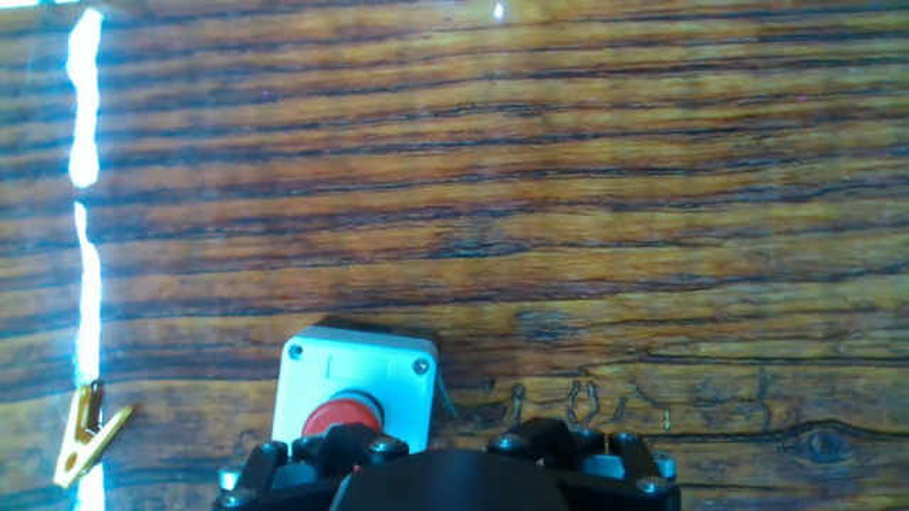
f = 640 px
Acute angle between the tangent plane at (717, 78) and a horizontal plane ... 0°
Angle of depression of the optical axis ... 87°
